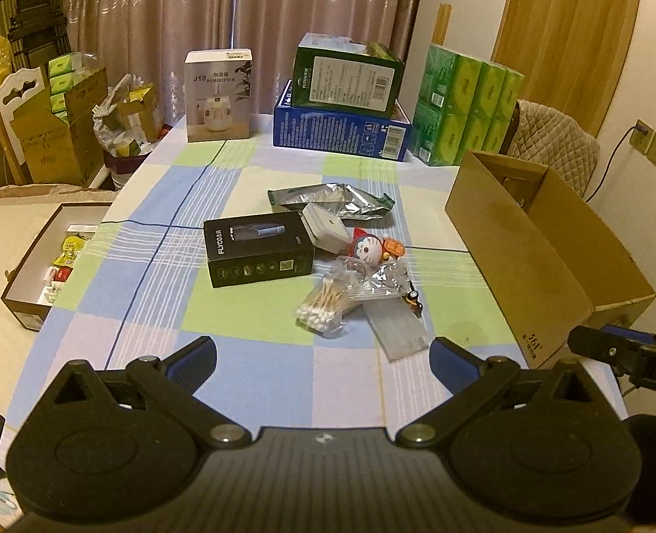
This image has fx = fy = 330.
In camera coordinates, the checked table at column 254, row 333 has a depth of 0.337 m.
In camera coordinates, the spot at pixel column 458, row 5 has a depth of 0.731 m.
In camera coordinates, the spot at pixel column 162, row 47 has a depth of 1.179 m.
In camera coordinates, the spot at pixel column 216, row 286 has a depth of 0.368 m.
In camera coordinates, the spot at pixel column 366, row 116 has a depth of 0.587 m.
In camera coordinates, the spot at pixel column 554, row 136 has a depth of 0.720 m.
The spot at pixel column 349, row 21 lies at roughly 1.173 m from the camera.
